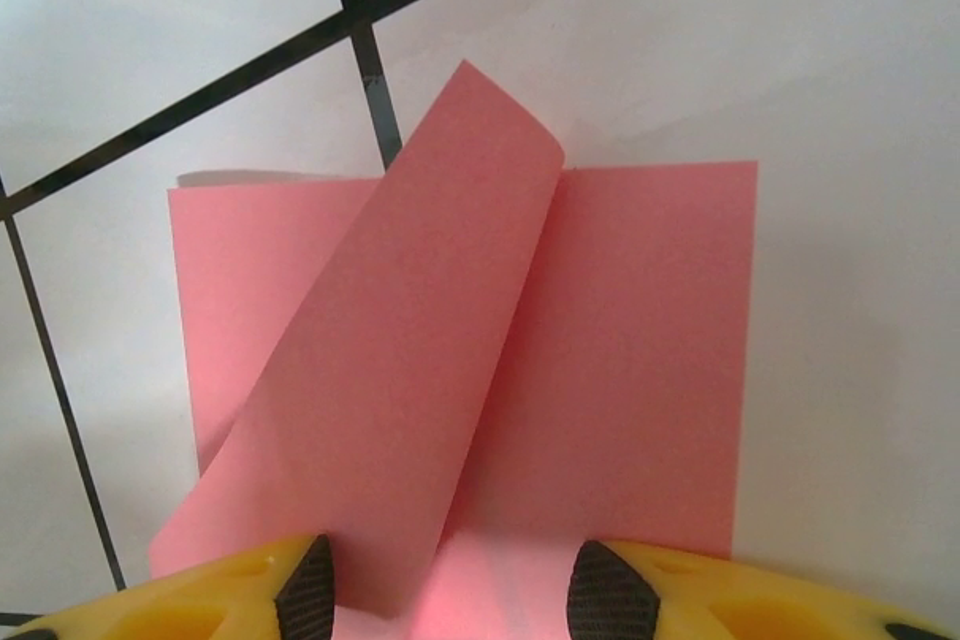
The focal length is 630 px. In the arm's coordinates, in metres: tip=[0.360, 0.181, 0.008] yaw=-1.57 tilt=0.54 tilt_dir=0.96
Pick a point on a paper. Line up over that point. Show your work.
Paper: at (645, 357)
Spot straight below the gripper: (479, 549)
Error right in the image ≈ 0.024 m
Error up in the image ≈ 0.033 m
Image right, in the arm's axes = (cos(yaw), sin(yaw)) = (cos(-1.57), sin(-1.57)) = (0.001, -1.000)
Image up, in the arm's axes = (-sin(yaw), cos(yaw)) = (1.000, 0.001)
Move = error right * image right + error up * image up = 0.024 * (0.001, -1.000) + 0.033 * (1.000, 0.001) = (0.033, -0.024) m
Target = tip + move = (0.360, 0.181) + (0.033, -0.024) = (0.393, 0.157) m
Distance to move = sqrt(0.033^2 + (-0.024)^2) = 0.041 m
Lined up before moving (within 0.02 m)? 0.041 >= 0.02, so no
